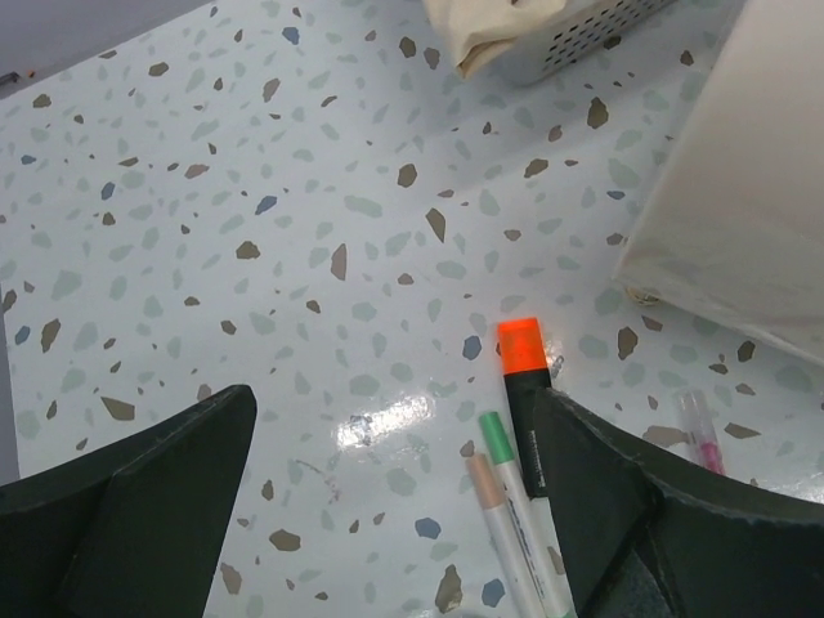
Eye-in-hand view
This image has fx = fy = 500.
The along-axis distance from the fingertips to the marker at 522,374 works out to 9.2 cm.
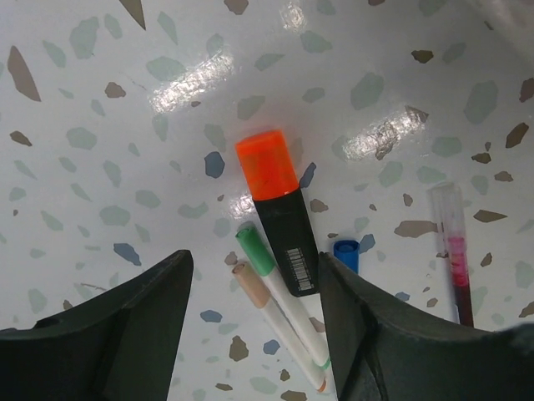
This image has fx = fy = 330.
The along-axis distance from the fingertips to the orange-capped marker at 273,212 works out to 3.5 cm.
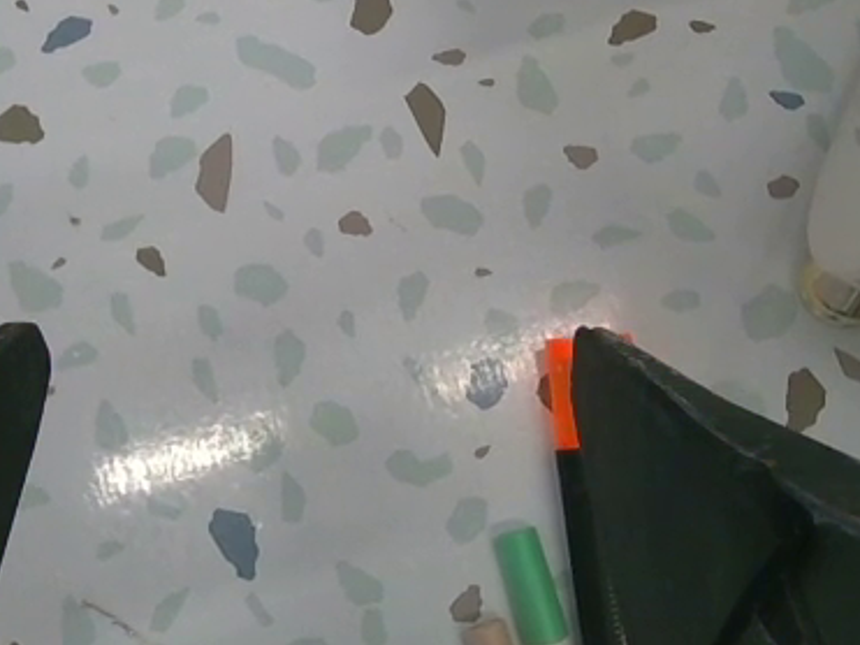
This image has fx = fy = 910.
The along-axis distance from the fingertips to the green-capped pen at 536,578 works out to 0.8 cm.
